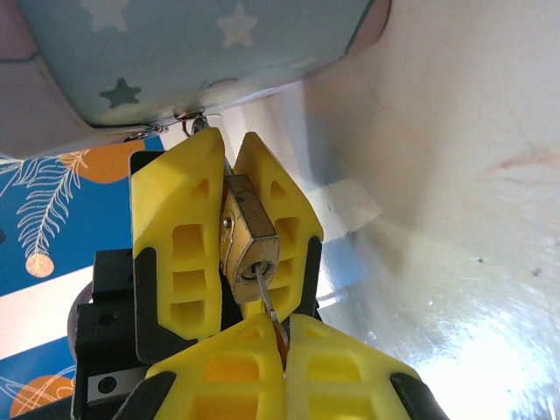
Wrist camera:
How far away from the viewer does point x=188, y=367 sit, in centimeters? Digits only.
6.5

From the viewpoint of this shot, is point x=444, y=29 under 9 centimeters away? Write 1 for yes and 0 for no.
1

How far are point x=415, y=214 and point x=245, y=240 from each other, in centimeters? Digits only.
4.2

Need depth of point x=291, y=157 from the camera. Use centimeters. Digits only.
18.6

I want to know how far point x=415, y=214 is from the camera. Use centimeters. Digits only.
7.9

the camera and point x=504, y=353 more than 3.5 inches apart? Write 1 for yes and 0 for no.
0

